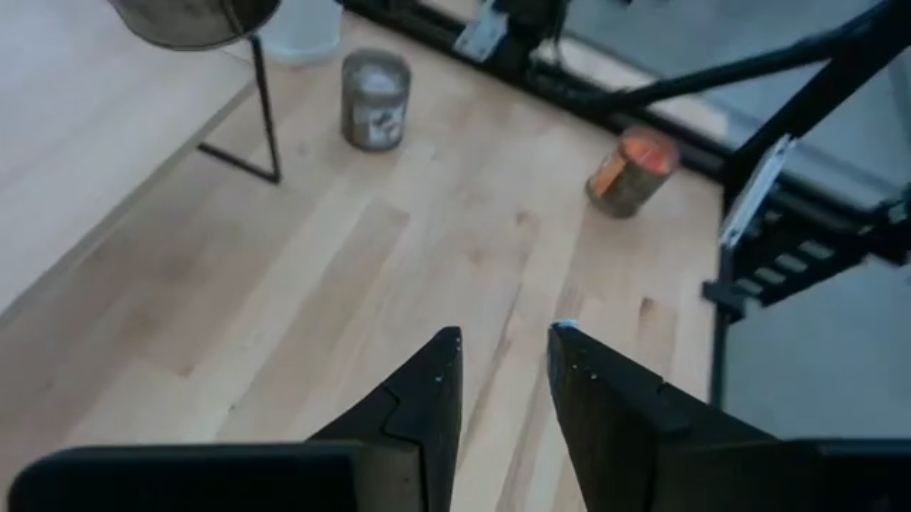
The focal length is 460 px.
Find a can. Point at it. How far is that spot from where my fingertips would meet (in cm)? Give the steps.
Where the fingertips would meet: pixel (501, 341), depth: about 11.0 cm
Can: pixel (375, 68), depth: about 49.6 cm
Forward = object depth - fingertip depth = 49.6 - 11.0 = 38.6 cm
Right of the fingertips: about -10.1 cm
Down from the fingertips: about -22.6 cm
Distance = sqrt(forward^2 + right^2 + down^2) = sqrt(38.6^2 + (-10.1)^2 + (-22.6)^2) = 45.9 cm
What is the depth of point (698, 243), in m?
0.601
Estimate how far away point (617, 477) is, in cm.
7.1
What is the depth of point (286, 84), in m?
0.573
